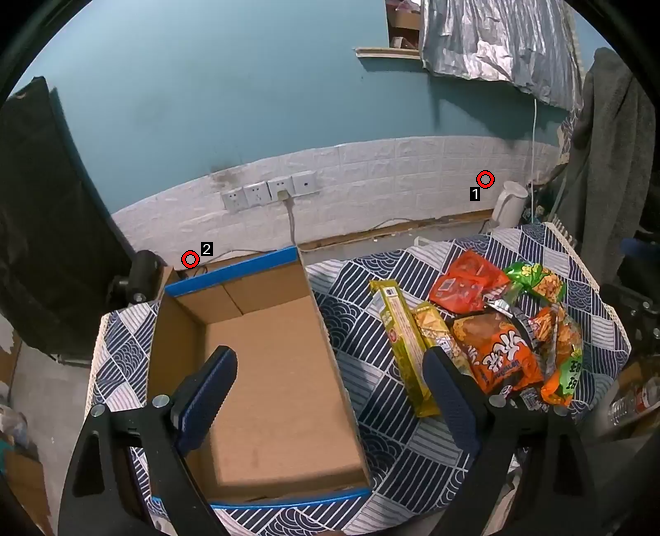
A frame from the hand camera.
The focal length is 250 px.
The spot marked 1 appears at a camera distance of 89.6cm.
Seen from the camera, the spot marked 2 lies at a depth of 98.2cm.
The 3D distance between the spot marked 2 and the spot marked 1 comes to 133.9cm.
